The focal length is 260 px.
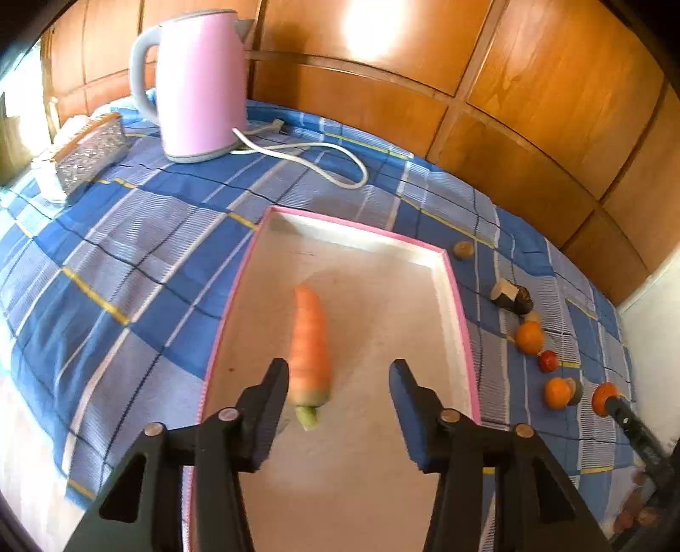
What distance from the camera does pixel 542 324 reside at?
11.38 inches

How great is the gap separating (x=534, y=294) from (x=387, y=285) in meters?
0.267

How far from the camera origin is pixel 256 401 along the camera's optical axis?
0.081m

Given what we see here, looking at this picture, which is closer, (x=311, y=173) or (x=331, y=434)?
(x=331, y=434)

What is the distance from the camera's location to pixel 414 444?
0.072 meters

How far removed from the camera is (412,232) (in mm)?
312

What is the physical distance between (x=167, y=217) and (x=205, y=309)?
0.449 feet

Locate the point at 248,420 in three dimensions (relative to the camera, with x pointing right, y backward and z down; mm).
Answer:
(-28, -72, 39)

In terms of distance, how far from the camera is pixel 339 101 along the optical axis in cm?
37.6

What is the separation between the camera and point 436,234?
1.066ft

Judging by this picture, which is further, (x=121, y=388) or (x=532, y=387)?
(x=532, y=387)

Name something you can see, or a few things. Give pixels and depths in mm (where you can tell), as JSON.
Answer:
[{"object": "pink kettle", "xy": [200, 85]}, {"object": "patterned box", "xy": [89, 153]}, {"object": "carrot", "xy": [309, 348]}, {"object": "pink-rimmed white tray", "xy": [397, 304], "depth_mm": 238}, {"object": "white cord", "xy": [340, 157]}]

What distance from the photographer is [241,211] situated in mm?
264

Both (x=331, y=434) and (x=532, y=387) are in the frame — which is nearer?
(x=331, y=434)

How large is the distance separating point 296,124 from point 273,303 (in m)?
0.390

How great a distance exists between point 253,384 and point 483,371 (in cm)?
21.0

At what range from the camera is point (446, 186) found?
40.5 cm

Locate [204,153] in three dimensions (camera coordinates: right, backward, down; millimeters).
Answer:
(-194, -305, -207)
